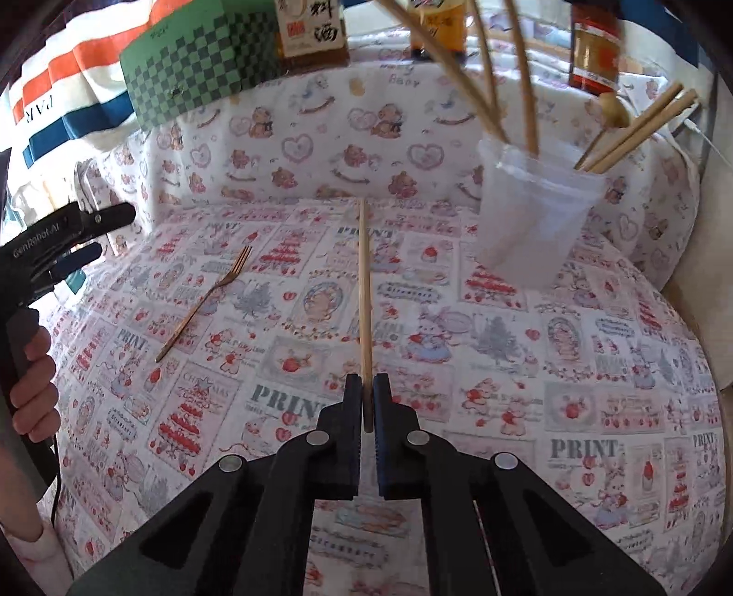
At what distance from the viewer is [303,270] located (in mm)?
226

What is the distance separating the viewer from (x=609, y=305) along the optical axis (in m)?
0.18

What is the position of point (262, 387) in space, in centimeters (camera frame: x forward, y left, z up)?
(15.7, 6.3, -5.3)

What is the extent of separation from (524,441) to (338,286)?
0.16 meters

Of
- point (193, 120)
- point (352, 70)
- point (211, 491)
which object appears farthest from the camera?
point (193, 120)

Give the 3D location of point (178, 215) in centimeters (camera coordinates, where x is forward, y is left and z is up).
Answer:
(34.0, 27.8, 12.5)

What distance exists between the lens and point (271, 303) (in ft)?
0.67

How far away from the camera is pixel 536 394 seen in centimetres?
13.8

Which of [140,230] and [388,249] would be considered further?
[140,230]

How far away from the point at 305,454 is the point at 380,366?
0.10 metres

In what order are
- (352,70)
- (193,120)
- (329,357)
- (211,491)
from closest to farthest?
(211,491) → (329,357) → (352,70) → (193,120)

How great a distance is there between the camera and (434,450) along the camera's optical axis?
69mm

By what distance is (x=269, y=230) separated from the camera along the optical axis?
274 millimetres

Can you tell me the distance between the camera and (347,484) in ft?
0.20

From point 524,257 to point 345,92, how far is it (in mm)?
213

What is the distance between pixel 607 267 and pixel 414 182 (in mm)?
222

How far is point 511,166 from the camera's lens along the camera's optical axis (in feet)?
0.45

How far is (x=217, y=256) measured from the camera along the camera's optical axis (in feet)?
0.83

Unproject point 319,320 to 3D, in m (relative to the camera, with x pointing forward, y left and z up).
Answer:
(0.189, 0.032, -0.015)

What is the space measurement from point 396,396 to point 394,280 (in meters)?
0.09

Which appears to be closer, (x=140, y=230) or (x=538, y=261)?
(x=538, y=261)

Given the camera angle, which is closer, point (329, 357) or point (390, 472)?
point (390, 472)

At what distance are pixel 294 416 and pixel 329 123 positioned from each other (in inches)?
10.17
